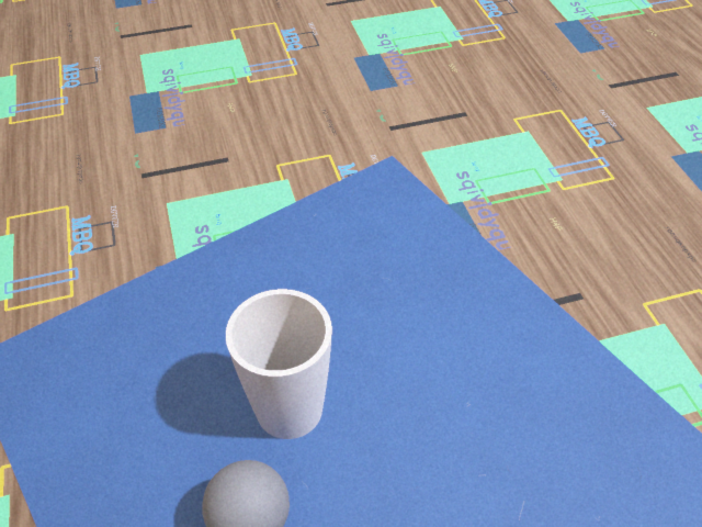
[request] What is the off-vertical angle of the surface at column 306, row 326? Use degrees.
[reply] 5 deg
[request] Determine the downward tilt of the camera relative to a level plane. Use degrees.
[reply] 49 deg
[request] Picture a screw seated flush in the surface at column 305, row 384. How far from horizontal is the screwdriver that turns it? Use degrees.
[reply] 4 deg
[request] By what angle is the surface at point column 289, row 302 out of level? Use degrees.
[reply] 87 deg
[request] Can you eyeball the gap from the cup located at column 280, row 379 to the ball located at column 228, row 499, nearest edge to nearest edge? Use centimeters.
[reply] 2.4 centimeters
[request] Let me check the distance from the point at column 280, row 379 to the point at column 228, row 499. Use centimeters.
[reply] 6.1 centimeters
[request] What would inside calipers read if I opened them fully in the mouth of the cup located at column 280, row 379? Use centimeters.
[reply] 4.6 centimeters
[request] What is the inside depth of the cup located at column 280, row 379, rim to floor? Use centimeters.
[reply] 7.4 centimeters
